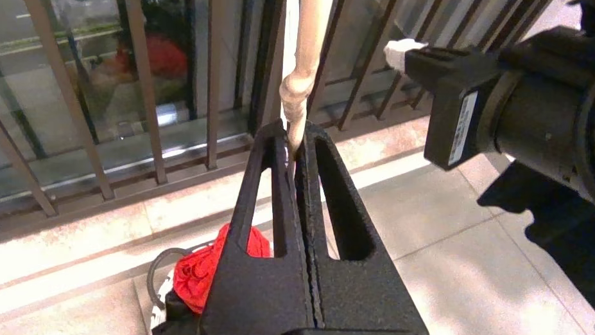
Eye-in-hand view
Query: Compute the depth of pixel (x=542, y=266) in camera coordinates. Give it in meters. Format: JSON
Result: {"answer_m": 1.506}
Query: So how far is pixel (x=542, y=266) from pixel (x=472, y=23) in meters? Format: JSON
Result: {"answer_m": 0.892}
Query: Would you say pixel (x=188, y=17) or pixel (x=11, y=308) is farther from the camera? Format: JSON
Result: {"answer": "pixel (x=11, y=308)"}
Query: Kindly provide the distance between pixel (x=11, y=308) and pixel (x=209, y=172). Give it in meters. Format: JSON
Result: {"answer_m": 0.610}
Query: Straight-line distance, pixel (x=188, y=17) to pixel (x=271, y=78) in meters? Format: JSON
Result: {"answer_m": 0.248}
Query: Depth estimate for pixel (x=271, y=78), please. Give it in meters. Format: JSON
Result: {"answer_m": 0.902}
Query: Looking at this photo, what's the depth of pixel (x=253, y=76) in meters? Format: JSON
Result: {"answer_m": 0.928}
